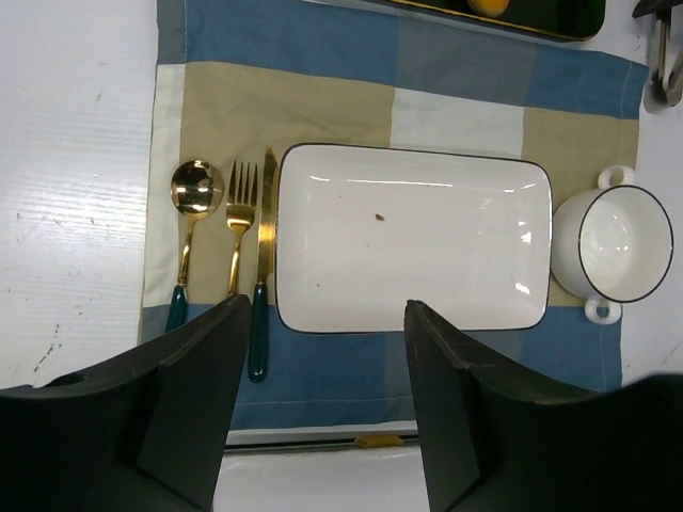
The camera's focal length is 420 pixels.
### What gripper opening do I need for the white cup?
116 millimetres.

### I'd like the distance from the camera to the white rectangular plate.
370 millimetres.

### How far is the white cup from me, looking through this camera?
417 millimetres.

